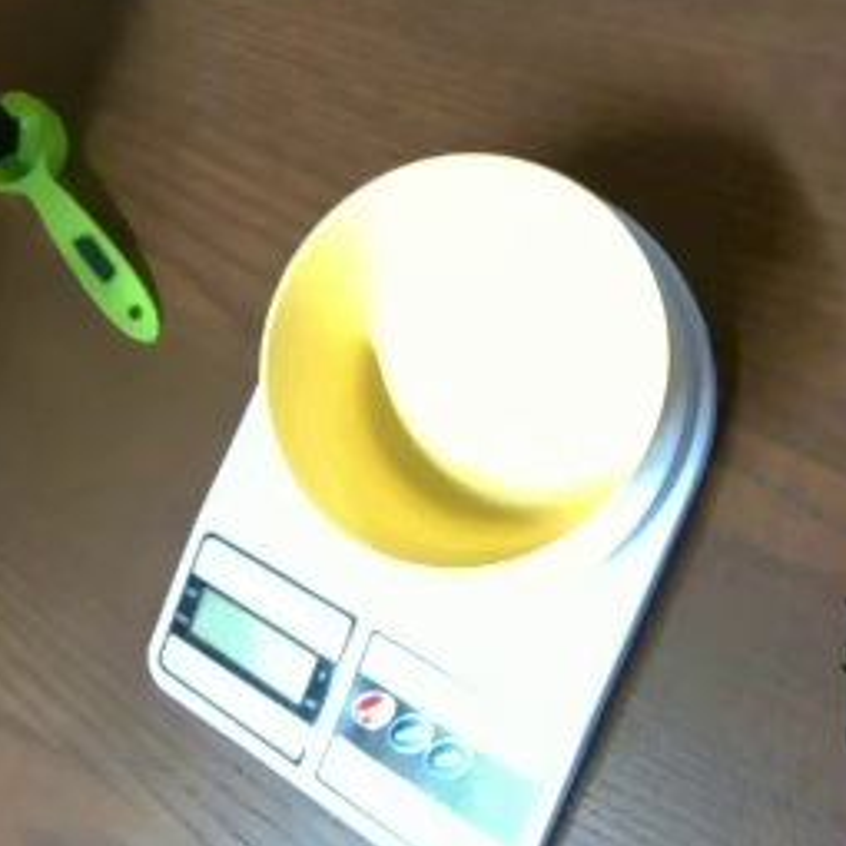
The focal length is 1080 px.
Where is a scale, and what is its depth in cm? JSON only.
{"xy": [406, 681], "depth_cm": 34.7}
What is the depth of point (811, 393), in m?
0.332
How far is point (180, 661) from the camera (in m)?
0.392
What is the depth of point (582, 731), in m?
0.318
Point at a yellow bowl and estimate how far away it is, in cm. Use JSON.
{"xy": [466, 336], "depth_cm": 34.2}
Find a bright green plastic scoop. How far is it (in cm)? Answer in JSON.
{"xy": [21, 174], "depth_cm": 48.3}
